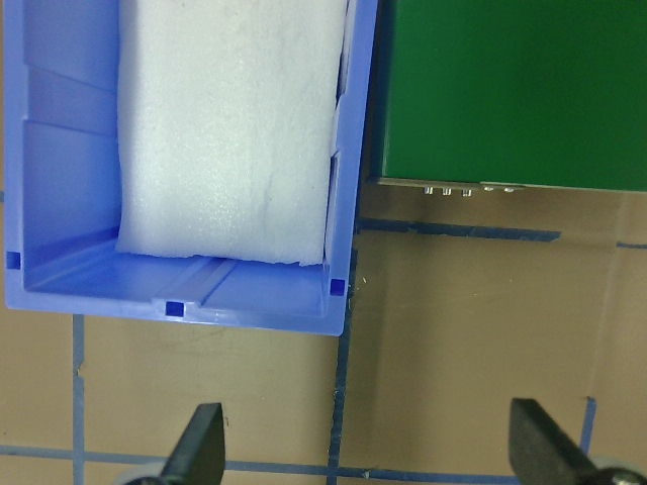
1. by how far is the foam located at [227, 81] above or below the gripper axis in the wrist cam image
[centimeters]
up by 15.9
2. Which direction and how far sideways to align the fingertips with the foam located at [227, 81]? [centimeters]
left by 9.0
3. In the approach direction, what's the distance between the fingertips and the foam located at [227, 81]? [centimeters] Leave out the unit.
22.0
